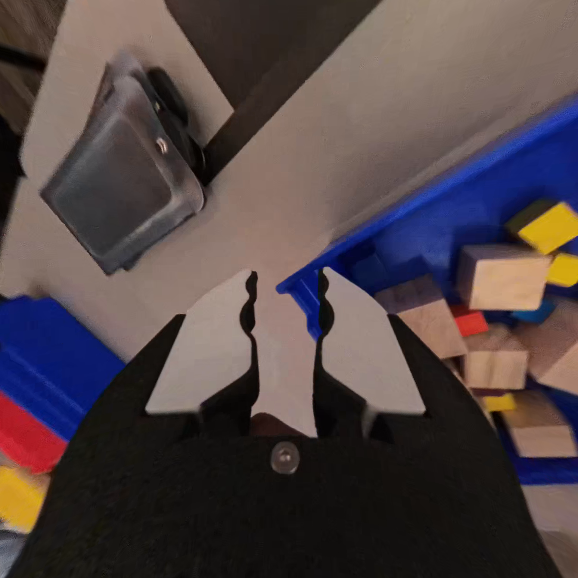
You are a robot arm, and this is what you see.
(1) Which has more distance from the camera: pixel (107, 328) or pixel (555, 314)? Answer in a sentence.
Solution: In terms of distance to the camera, between pixel (555, 314) and pixel (107, 328) the larger belongs to pixel (107, 328).
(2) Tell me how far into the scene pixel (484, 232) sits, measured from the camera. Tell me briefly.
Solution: The depth of pixel (484, 232) is 19.1 centimeters.
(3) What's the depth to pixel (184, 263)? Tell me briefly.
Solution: The depth at pixel (184, 263) is 29.5 centimeters.
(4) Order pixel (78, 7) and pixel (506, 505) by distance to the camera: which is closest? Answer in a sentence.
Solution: For pixel (78, 7) versus pixel (506, 505), closer to the camera is pixel (506, 505).
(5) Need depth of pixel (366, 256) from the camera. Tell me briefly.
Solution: Along the camera's viewing axis, pixel (366, 256) is 22.3 centimeters out.
